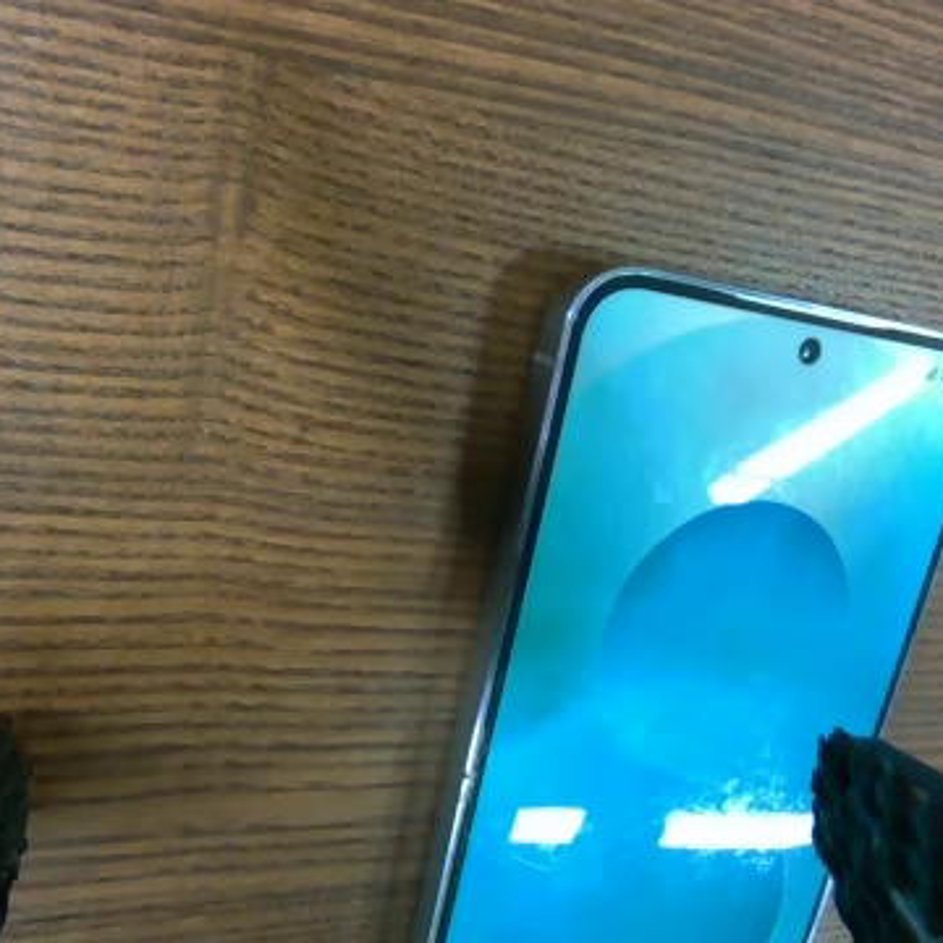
Operator: Find: distance between gripper tips and the phone @ (758, 430).
Robot: About 6.0 cm from the phone @ (758, 430).
